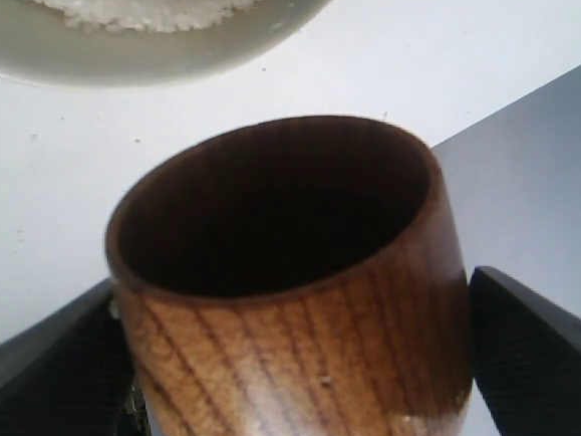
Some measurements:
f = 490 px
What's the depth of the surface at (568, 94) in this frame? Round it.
21 inches

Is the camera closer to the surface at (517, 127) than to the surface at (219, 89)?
No

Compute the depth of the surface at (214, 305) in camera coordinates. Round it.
3 inches

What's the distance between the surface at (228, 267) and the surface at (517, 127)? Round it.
21 inches

